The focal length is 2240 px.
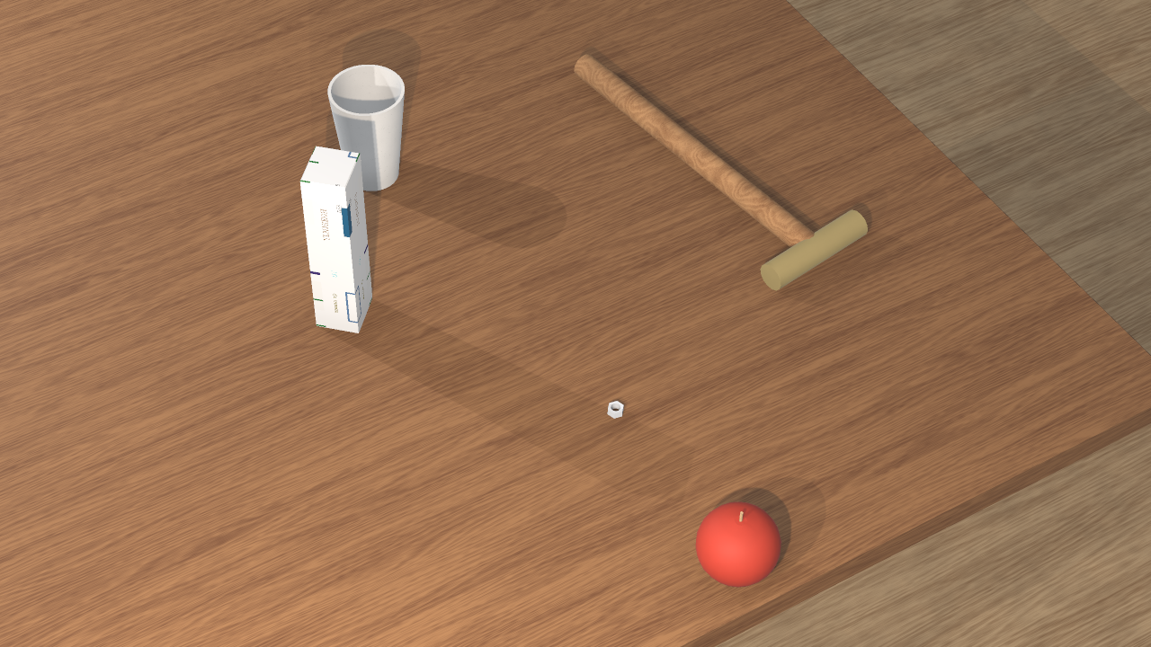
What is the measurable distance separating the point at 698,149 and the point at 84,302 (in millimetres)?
586

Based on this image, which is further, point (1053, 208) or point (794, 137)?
point (1053, 208)

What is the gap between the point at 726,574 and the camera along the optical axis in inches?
70.02

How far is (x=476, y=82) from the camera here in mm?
2220

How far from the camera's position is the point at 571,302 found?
202.2 centimetres

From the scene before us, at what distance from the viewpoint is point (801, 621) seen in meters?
2.561

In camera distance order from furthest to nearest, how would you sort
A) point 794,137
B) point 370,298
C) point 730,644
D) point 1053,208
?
1. point 1053,208
2. point 730,644
3. point 794,137
4. point 370,298

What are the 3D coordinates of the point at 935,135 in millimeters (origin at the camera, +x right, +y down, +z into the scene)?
(500, -261, 3110)

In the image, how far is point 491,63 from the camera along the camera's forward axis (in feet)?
7.345

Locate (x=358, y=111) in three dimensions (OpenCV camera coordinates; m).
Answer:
(-0.204, -0.199, 2.106)

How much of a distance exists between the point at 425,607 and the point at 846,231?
0.546 m

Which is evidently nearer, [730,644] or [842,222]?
[842,222]

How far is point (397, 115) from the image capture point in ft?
6.740

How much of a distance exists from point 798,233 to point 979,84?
1.219 meters

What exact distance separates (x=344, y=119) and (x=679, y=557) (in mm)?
523

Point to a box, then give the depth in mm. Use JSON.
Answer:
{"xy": [336, 238], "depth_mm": 1907}

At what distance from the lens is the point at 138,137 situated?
216.2 centimetres

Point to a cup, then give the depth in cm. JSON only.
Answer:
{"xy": [370, 119], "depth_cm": 203.5}

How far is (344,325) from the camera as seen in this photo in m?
1.989
